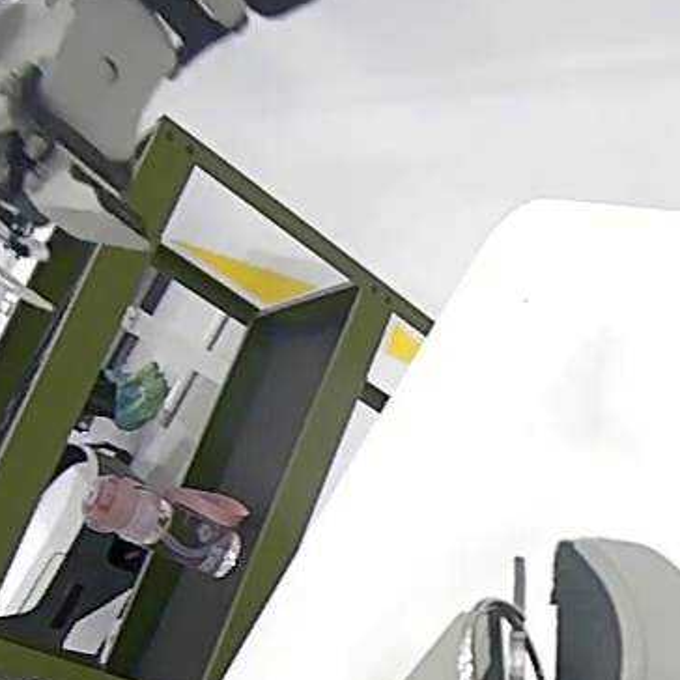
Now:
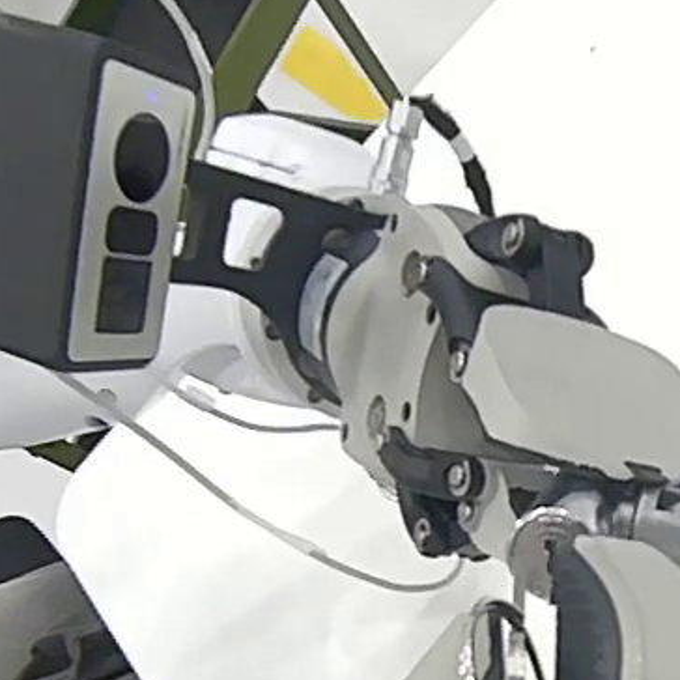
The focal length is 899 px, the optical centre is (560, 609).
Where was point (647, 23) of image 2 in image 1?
[561, 267]
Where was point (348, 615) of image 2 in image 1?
out of view
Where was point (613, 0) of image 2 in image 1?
[536, 258]
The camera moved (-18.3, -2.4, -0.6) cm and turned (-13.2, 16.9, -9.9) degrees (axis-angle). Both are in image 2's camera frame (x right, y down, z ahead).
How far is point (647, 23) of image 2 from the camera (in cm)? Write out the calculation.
Match in image 1: (561, 267)
Lens distortion: too large to triangulate
Estimated depth ≈ 57.2 cm
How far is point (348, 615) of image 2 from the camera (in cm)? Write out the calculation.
Match in image 1: out of view, so can't triangulate
Estimated depth ≈ 54.2 cm
